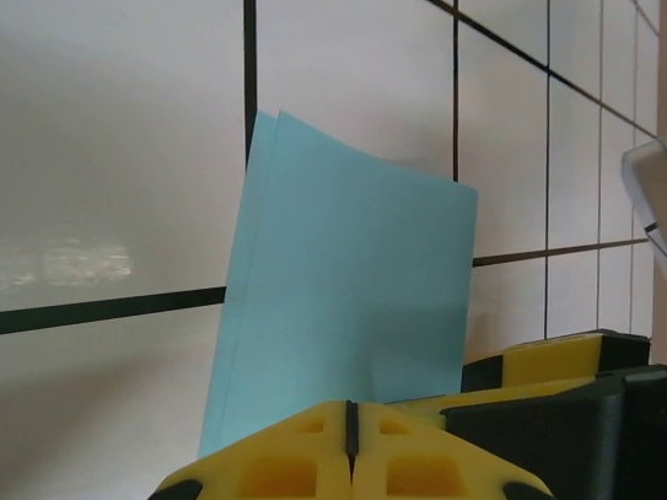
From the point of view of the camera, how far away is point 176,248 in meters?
0.109

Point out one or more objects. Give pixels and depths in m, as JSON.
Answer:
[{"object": "folded light-turquoise paper sheet", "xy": [348, 284], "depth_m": 0.149}]

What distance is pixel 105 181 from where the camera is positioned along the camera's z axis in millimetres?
97

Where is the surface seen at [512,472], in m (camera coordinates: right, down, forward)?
(0.024, 0.030, 0.065)

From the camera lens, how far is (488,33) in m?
0.211

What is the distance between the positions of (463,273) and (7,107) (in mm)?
164

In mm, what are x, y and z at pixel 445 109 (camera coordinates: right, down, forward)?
(43, -54, 187)

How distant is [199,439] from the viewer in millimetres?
114

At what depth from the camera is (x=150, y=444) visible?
0.105m

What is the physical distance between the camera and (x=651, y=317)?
0.480 meters

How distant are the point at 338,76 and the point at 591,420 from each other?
111mm

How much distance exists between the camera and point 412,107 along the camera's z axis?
0.171 metres

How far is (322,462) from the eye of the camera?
0.070 metres

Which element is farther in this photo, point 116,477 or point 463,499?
point 116,477

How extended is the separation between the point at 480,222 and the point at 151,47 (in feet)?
0.500

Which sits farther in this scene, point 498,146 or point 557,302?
point 557,302

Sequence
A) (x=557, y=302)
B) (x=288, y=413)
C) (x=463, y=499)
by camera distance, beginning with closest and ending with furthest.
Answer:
(x=463, y=499) < (x=288, y=413) < (x=557, y=302)

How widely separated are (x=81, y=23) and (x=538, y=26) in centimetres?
23.5
